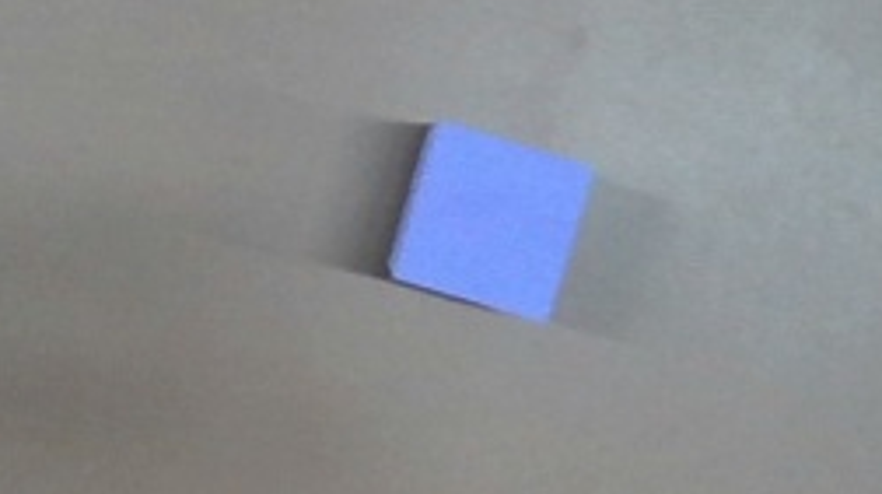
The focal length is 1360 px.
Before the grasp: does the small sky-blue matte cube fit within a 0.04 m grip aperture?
Nope

